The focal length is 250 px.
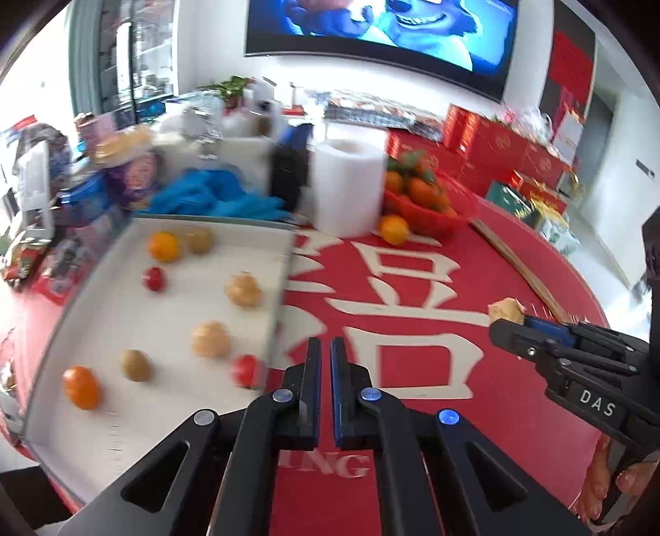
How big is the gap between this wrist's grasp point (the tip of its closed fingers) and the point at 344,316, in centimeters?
9.0

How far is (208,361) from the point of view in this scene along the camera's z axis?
0.17m

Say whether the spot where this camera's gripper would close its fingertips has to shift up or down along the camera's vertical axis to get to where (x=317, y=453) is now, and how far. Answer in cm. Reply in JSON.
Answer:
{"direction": "down", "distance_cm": 8.0}

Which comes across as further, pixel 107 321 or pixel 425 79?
pixel 425 79

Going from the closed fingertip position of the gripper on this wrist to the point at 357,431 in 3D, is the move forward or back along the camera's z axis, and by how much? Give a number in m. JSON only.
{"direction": "back", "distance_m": 0.065}

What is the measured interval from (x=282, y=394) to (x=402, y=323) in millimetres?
164

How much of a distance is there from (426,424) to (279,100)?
6.091 ft

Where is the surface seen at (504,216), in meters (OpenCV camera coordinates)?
(0.370, -0.133, 0.410)

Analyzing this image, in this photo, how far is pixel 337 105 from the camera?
1.23m

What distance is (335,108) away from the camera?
1245 mm

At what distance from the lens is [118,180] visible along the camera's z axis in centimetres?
20.3

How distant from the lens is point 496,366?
192 millimetres

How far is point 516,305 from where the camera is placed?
14.0cm

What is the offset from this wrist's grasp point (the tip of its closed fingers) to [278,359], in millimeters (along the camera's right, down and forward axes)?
(-35, 26, 56)

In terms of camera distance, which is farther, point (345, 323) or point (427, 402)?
point (345, 323)

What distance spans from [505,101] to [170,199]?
218.3 centimetres

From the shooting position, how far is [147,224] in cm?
24.3

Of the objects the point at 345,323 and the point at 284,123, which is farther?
the point at 284,123

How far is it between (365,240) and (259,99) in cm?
21.0

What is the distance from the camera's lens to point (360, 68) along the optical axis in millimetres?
1271

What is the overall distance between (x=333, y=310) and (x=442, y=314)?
0.358 feet

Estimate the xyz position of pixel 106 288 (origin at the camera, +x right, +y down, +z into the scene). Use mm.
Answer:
(-235, 8, 200)

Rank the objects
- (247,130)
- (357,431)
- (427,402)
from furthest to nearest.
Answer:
(247,130)
(427,402)
(357,431)

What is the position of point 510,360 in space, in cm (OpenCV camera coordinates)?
(18.8, 8.0, 19.6)

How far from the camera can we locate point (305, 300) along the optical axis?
0.23 metres

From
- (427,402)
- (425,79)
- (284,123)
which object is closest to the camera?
(427,402)

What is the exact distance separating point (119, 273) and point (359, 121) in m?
1.51
